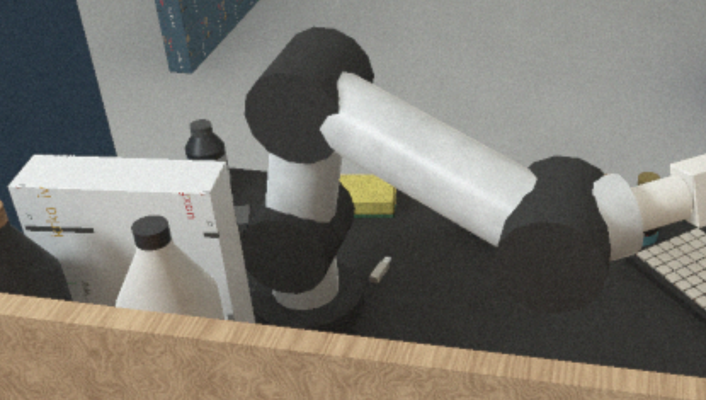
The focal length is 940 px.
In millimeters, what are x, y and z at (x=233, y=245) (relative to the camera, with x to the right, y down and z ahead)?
(-117, 46, 965)

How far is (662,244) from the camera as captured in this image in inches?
48.50

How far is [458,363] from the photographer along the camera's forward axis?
0.58m

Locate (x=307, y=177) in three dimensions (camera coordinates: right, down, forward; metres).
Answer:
(-0.048, -0.023, 1.036)

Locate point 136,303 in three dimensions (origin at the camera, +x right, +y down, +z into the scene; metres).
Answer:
(-0.183, 0.090, 0.837)

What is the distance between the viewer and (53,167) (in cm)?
94.2

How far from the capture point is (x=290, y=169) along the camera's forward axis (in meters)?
1.03

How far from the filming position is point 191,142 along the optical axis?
1382 mm

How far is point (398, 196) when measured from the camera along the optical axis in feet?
4.60

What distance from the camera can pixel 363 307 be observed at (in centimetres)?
118.5

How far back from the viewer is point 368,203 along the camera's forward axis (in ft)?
4.41

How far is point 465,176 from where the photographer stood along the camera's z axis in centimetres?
88.1
